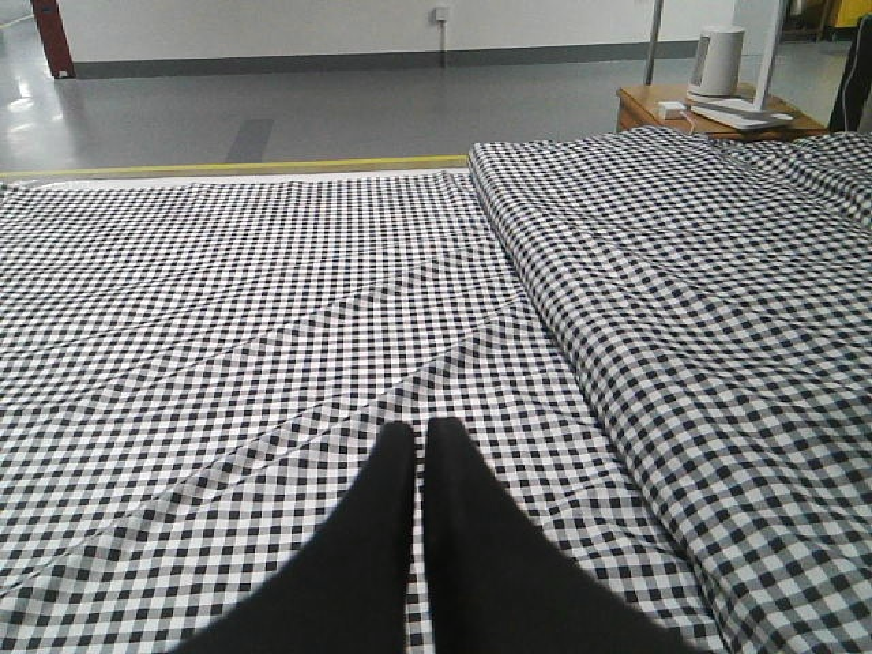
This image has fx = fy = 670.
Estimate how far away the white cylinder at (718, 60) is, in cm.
176.1
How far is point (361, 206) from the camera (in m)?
1.33
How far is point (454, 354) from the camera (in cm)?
87.7
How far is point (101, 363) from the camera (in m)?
0.89
